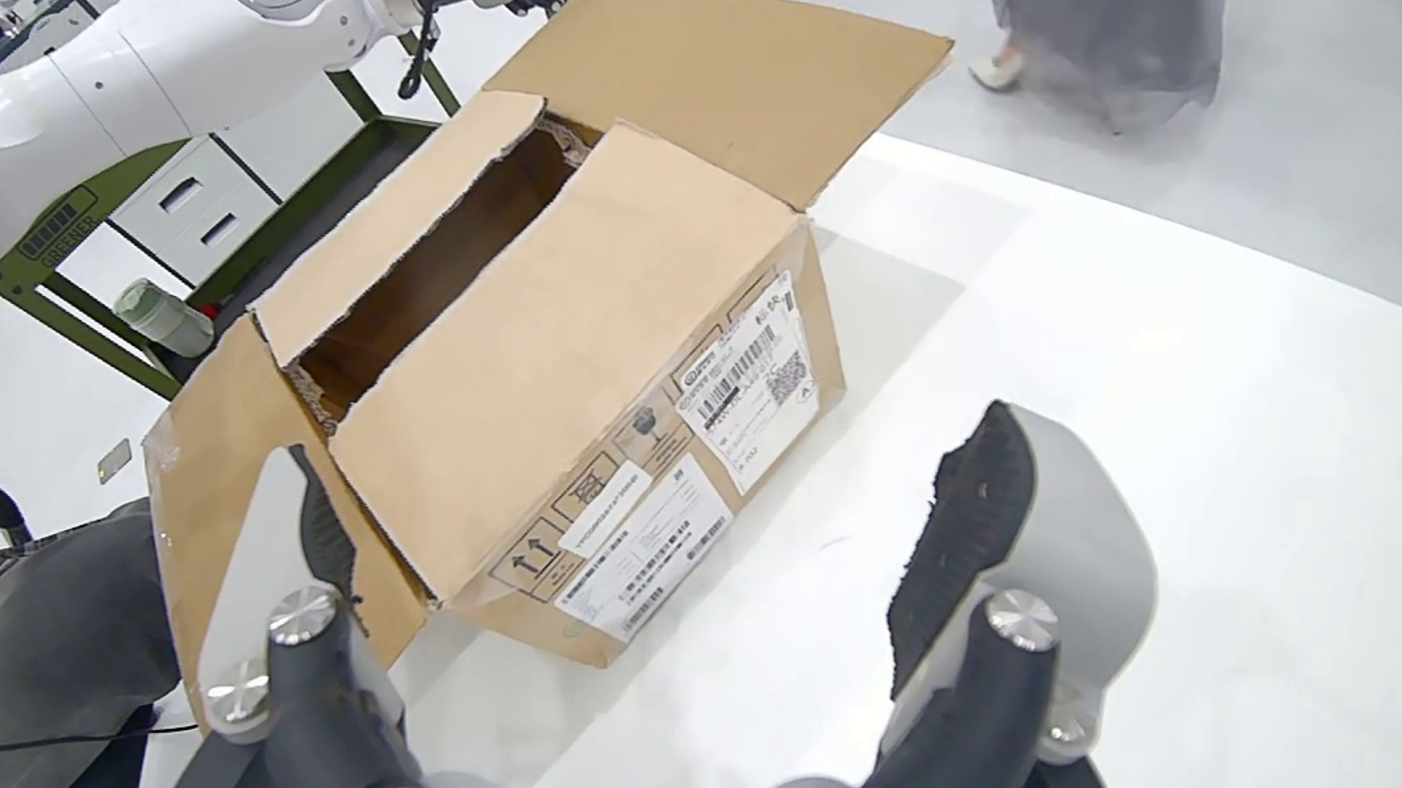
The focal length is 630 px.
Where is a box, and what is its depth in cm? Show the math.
Pixel: (579, 332)
Opposite edges: (382, 532), (889, 25)
Span in the image = sqrt((889 - 382)^2 + (532 - 25)^2) = 717 px
Physical span ≈ 34.6 cm
Distance = focal length * physical span / span in the image = 630 * 34.6 / 717 = 30.4 cm
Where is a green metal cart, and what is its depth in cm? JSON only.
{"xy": [65, 229], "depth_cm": 71.1}
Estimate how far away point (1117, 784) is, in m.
0.260
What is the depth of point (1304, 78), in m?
1.049
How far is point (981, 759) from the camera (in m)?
0.060
